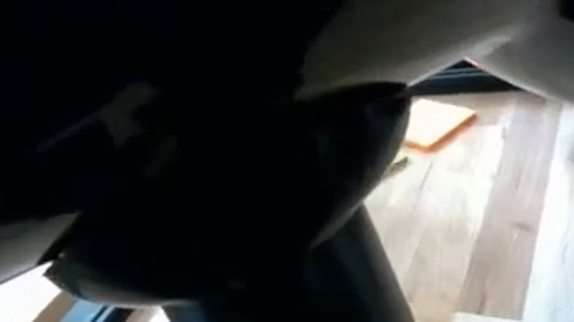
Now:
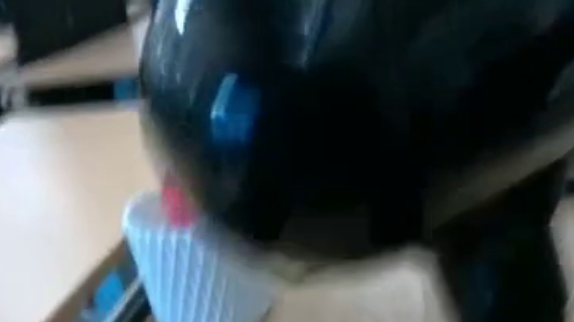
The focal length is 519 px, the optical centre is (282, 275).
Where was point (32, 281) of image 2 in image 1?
hidden
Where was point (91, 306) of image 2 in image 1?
hidden
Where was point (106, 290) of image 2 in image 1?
hidden
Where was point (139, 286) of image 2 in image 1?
hidden
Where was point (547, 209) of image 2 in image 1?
moved
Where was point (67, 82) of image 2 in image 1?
out of view
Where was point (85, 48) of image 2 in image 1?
out of view
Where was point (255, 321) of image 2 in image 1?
hidden
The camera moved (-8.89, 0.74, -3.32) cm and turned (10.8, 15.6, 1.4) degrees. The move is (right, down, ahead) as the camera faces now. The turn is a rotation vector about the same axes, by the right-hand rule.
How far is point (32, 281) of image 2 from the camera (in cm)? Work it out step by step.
Match in image 1: hidden, so can't triangulate
Estimated depth ≈ 67.3 cm
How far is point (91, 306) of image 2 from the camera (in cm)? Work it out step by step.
Match in image 1: hidden, so can't triangulate
Estimated depth ≈ 65.6 cm
